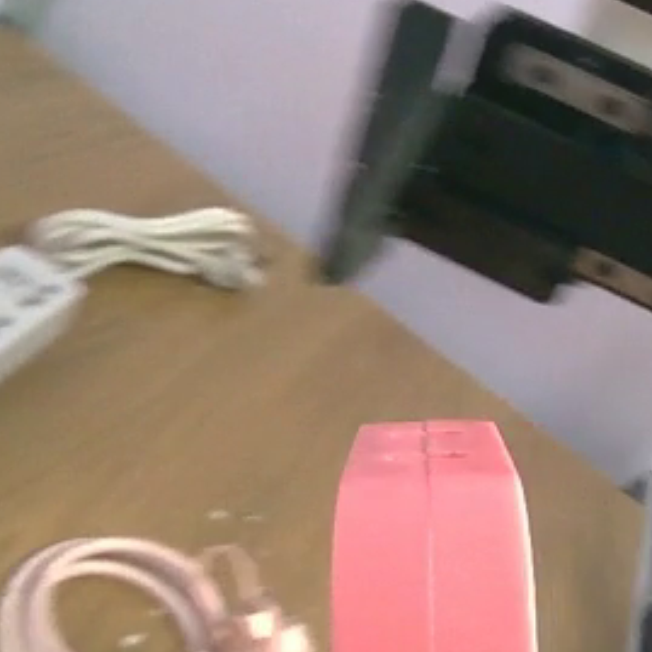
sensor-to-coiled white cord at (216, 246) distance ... 27 in
